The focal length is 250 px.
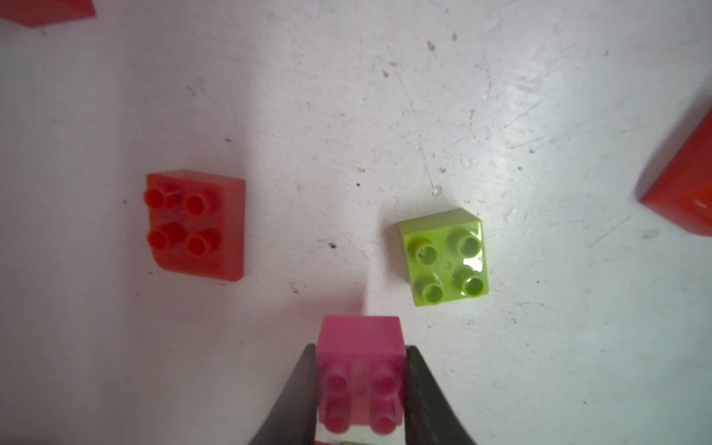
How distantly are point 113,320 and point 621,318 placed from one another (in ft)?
0.881

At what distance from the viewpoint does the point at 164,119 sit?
111mm

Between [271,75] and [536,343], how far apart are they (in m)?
0.177

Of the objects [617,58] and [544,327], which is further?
[544,327]

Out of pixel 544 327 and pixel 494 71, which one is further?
pixel 544 327

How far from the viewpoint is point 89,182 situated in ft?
0.392

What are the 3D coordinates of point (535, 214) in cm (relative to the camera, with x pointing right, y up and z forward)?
(8.2, 0.2, 11.4)

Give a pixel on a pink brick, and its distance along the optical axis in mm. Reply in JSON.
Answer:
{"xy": [360, 381], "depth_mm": 87}

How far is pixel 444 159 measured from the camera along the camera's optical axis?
110 millimetres

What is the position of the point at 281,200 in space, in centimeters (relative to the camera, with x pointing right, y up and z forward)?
(-3.5, 0.9, 11.7)

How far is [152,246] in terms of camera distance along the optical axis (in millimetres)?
99

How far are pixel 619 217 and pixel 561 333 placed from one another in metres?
0.060

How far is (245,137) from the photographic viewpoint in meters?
0.111

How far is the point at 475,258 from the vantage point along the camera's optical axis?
101mm

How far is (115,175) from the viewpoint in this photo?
11.8 cm

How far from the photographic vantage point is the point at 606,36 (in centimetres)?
9.6

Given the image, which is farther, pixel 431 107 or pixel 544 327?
pixel 544 327
